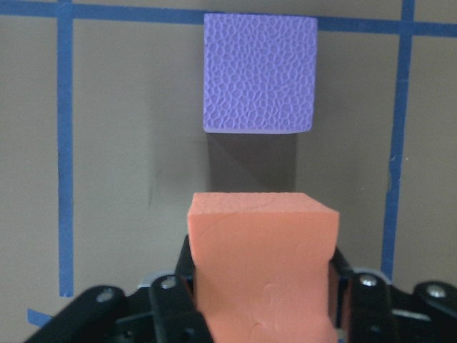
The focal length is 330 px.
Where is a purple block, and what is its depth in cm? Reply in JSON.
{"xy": [259, 55], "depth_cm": 17.2}
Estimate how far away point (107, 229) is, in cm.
24.2
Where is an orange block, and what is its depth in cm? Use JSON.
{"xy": [262, 246], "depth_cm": 12.9}
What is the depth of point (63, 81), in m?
0.230
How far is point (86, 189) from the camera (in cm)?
23.8
